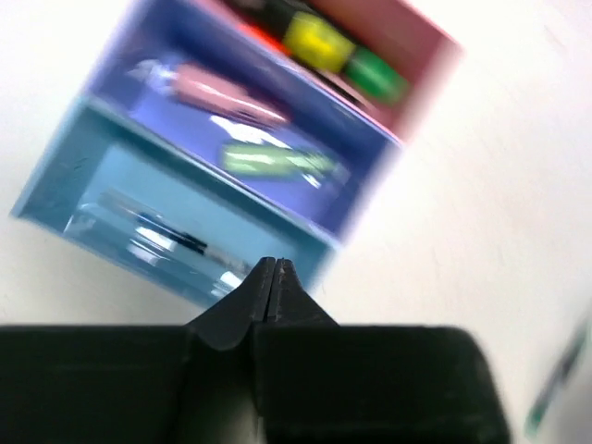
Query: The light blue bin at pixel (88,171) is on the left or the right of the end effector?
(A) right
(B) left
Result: B
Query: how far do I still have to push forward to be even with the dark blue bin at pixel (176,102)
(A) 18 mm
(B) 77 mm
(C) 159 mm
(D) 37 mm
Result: C
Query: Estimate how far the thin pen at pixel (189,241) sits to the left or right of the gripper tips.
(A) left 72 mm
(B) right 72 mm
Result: A
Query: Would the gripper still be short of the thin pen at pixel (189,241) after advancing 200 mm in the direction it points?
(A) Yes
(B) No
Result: B
